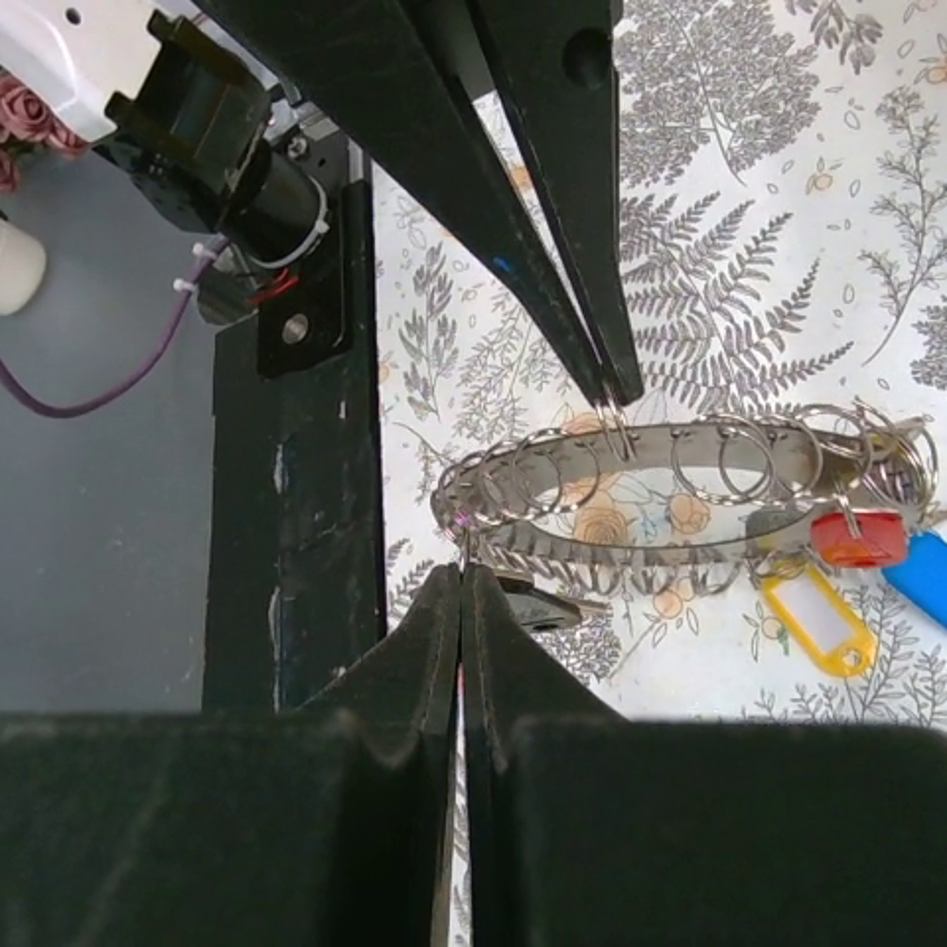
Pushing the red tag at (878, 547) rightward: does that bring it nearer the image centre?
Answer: no
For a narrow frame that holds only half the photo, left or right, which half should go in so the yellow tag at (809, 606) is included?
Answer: right
